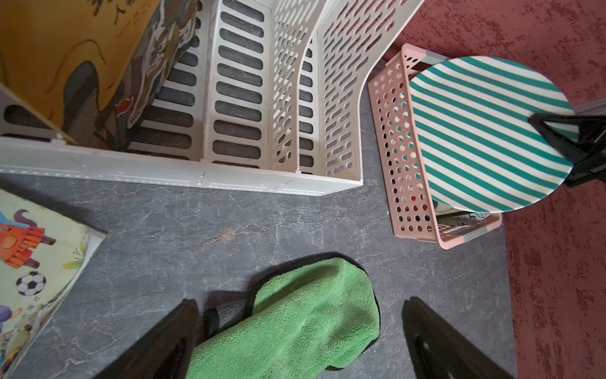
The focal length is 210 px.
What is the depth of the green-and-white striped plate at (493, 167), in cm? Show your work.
Actual size: about 24.1 cm
Opposite edges: (486, 57), (506, 211)
Size in pixels = sqrt((506 - 486)^2 + (211 - 57)^2) = 155 px
Distance = focal length * actual size / size in pixels = 210 * 24.1 / 155 = 32.7 cm
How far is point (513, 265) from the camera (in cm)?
59.4
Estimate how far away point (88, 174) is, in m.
0.185
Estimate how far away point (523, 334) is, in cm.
55.3
